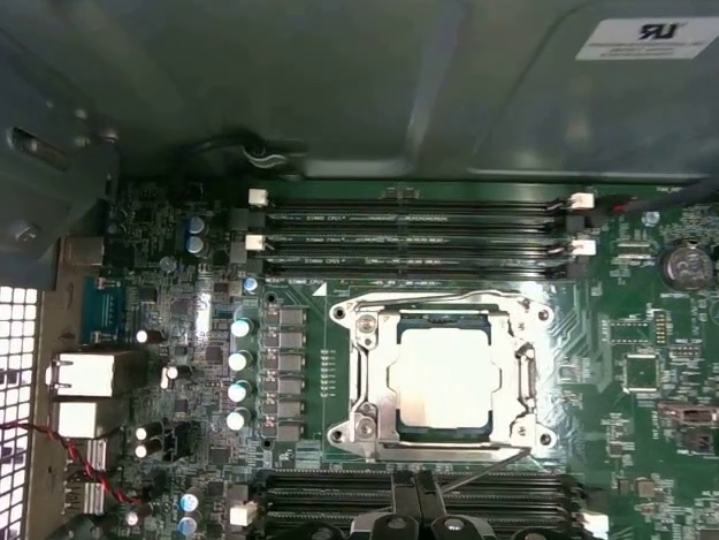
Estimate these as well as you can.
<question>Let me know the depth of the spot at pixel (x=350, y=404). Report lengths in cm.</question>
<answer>20.2</answer>
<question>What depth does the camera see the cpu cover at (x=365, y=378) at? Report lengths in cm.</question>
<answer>20.3</answer>
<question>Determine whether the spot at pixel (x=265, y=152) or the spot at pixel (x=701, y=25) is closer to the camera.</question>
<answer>spot at pixel (x=701, y=25)</answer>
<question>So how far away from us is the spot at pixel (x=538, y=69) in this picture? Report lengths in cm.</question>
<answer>12.7</answer>
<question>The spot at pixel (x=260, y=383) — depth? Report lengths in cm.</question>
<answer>20.8</answer>
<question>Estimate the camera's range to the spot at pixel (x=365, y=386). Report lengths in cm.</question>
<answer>20.3</answer>
